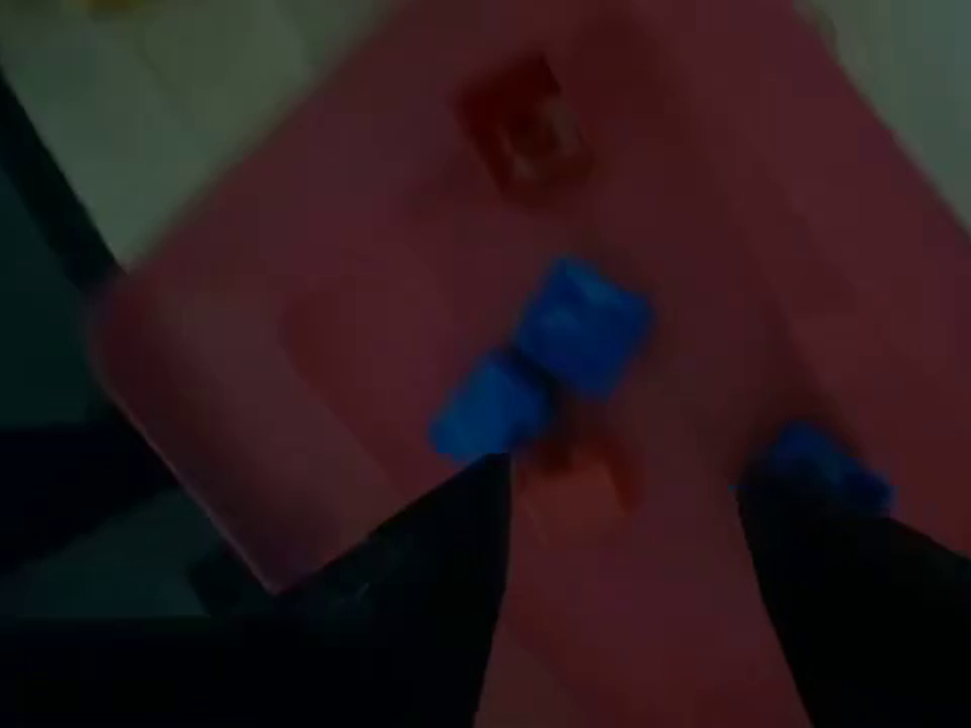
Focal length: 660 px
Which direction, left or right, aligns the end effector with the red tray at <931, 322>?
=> Right.
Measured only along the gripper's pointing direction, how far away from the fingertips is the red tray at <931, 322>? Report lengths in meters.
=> 0.098 meters.
